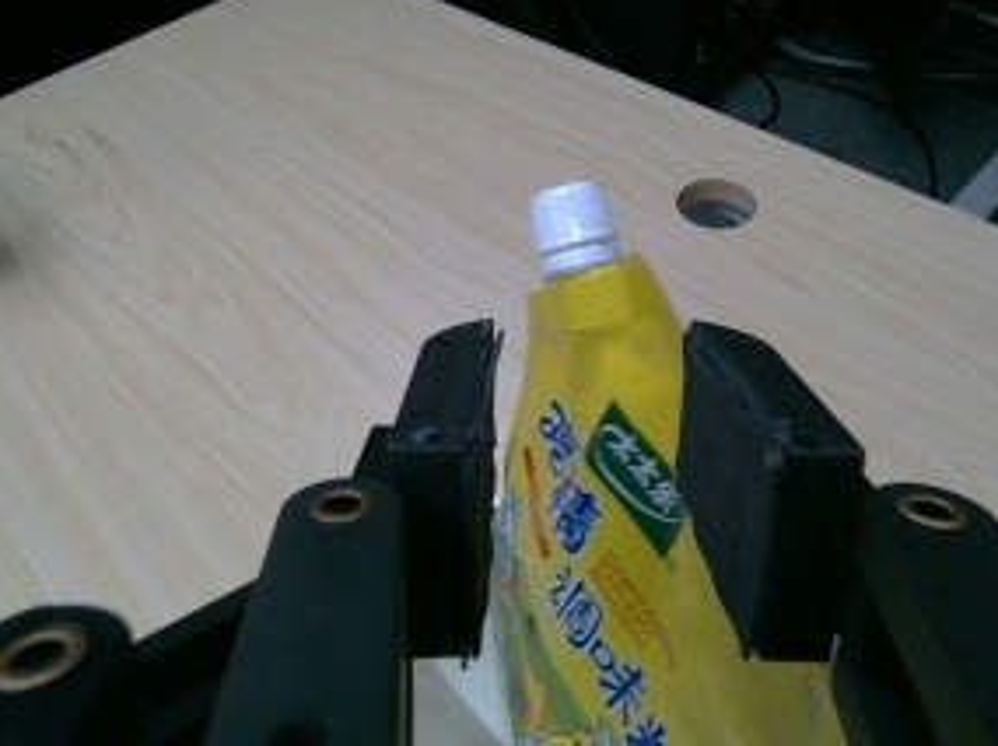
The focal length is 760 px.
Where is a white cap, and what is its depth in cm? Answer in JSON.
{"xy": [572, 229], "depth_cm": 18.4}
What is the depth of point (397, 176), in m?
0.53
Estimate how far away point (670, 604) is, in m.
0.16
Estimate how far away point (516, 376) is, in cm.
40.0
